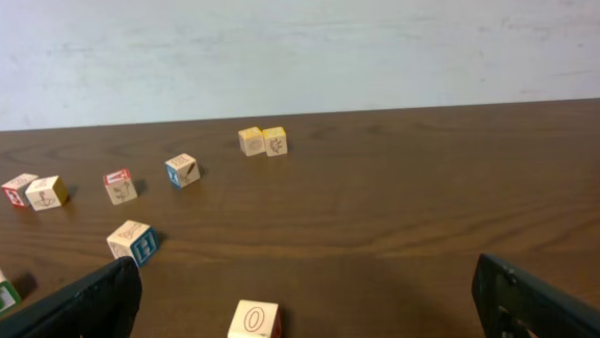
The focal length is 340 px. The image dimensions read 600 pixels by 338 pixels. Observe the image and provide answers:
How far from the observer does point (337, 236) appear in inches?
13.47

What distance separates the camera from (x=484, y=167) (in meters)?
0.425

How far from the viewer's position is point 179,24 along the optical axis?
527mm

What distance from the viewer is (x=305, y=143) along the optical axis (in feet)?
1.678

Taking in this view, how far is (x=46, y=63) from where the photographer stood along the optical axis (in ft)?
1.863

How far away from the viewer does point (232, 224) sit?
369 millimetres

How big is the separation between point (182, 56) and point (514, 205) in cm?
51.9

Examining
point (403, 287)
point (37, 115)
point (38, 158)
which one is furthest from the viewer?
point (37, 115)

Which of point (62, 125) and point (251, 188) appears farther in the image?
point (62, 125)

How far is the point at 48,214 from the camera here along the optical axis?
40.4 cm

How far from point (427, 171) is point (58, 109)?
0.646 metres

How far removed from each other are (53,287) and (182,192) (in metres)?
0.160

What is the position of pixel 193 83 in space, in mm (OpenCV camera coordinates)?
(-183, -148, 580)

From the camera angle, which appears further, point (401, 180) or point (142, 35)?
point (142, 35)

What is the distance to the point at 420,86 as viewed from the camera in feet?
1.876

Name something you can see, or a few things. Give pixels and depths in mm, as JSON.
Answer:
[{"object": "blue-lettered block", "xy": [132, 241], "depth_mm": 314}]

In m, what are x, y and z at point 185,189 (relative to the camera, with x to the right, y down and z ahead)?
(-0.145, 0.026, 0.429)

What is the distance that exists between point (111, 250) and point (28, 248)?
4.41 inches
